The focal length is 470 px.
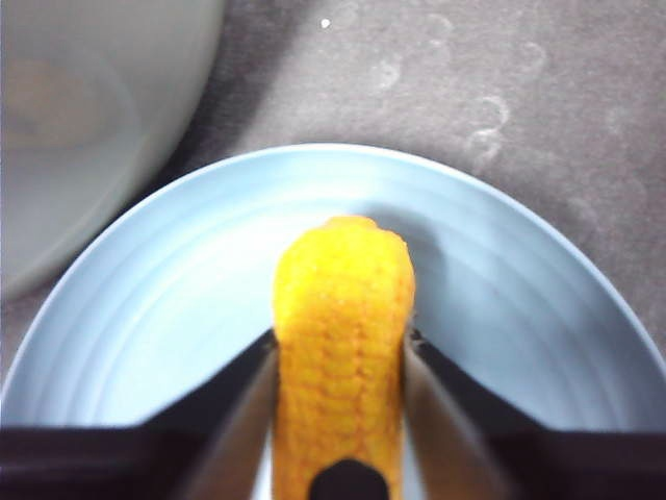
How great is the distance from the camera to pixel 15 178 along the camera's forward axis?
0.451 feet

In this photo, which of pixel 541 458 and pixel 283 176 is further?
pixel 283 176

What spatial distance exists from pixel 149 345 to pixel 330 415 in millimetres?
88

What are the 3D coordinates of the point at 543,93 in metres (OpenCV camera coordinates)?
(0.068, -0.052, 0.158)

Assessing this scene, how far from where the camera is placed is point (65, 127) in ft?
0.47

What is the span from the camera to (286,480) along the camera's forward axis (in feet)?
0.35

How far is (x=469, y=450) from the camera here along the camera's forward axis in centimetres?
8.2

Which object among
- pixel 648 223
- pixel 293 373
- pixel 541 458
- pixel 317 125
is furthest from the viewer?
pixel 317 125

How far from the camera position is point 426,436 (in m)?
0.10

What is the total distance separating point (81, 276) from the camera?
156mm

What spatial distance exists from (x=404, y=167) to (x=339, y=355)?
0.06m

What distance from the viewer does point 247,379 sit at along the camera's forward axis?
9.8 centimetres

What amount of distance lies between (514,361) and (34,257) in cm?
14.9

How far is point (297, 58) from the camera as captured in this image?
18.6 centimetres

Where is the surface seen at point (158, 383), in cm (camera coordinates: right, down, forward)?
(-6.4, 4.7, 16.4)

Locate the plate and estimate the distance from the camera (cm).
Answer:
(156, 313), 16.6 cm

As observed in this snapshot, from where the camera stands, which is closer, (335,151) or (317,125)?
(335,151)

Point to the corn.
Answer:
(344, 313)

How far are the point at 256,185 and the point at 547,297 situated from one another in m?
0.10
